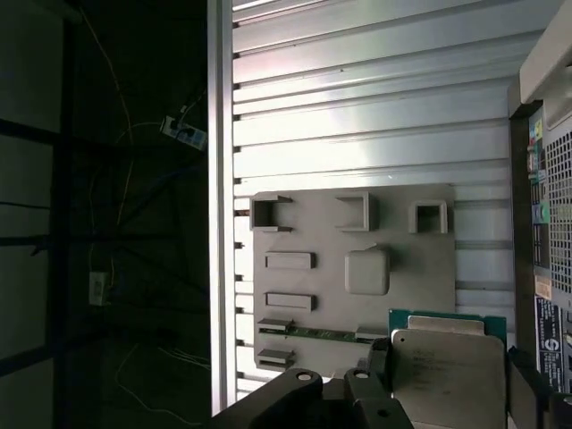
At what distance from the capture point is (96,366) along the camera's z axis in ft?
4.994

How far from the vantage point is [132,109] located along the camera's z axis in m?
1.470

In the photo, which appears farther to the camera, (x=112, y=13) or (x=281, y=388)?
(x=112, y=13)

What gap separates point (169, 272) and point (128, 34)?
3.303 ft

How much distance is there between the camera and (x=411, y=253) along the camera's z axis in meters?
0.340

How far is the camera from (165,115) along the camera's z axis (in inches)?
55.04

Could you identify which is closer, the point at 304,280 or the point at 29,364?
the point at 304,280

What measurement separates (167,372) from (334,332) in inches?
49.06

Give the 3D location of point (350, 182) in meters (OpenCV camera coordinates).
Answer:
(0.068, -0.040, 0.365)

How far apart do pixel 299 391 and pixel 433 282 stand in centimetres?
25.9

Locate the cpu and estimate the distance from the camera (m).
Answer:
(449, 376), 0.147 m

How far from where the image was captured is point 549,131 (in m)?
0.259

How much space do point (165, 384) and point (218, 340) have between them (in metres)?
1.173

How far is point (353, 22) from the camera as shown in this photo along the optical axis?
368mm

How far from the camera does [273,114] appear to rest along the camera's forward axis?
40.1 centimetres

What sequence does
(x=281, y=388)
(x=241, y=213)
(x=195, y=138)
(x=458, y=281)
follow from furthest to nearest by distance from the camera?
(x=195, y=138) → (x=241, y=213) → (x=458, y=281) → (x=281, y=388)

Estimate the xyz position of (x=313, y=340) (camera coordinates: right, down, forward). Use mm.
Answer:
(29, 118, 352)

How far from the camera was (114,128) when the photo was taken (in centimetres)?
151.0
